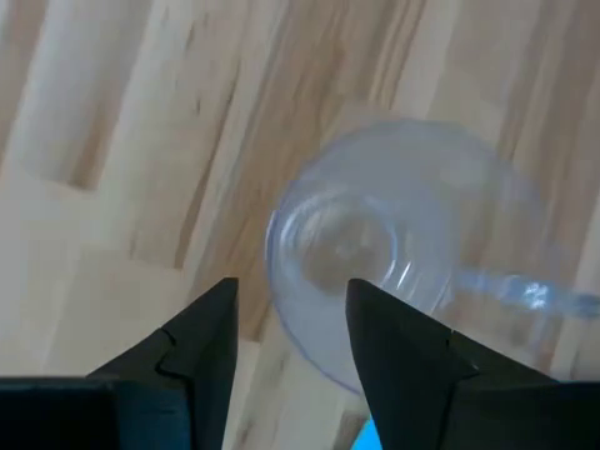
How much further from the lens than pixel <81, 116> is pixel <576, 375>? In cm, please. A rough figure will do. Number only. 3
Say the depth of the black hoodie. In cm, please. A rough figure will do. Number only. not in frame
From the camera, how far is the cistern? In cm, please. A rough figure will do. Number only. not in view
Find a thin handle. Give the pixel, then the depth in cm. <521, 294>, 19 cm
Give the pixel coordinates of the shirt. shirt not found
